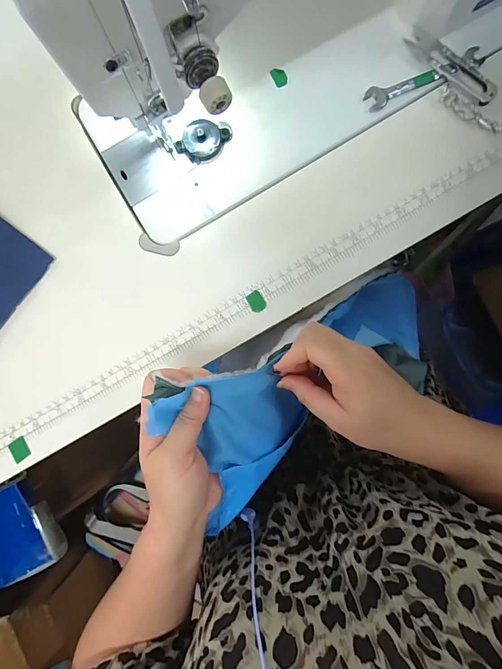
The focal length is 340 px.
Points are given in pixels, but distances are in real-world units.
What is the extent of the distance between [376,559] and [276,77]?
1.409 ft

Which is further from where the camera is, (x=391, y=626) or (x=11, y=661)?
(x=11, y=661)

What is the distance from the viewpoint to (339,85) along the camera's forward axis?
0.341 metres

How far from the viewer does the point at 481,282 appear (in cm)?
58.0

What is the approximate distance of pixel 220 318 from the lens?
0.333 meters

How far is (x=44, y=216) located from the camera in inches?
13.62

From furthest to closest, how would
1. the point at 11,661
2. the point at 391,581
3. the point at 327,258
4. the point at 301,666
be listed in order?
the point at 11,661 > the point at 327,258 > the point at 391,581 > the point at 301,666

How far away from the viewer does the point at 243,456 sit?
272mm

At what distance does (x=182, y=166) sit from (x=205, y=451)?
0.274 m

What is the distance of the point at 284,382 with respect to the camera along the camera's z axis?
10.73 inches

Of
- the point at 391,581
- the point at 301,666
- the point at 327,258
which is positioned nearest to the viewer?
the point at 301,666

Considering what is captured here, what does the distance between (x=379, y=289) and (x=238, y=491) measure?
1.036 feet

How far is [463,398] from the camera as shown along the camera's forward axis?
716mm

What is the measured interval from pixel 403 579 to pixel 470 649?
40 mm

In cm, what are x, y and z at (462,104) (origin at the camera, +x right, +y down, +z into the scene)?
(20.9, -22.7, 33.5)

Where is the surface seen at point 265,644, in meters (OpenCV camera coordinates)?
(0.008, 0.179, 0.197)

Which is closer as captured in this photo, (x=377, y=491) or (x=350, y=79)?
(x=377, y=491)

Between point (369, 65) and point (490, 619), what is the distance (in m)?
0.448

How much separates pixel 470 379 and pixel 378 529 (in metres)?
0.600

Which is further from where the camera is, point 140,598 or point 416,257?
point 416,257

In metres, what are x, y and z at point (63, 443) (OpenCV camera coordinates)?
(-0.183, 0.106, 0.333)

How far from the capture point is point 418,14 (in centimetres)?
32.2

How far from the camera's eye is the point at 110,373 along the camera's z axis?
13.14 inches
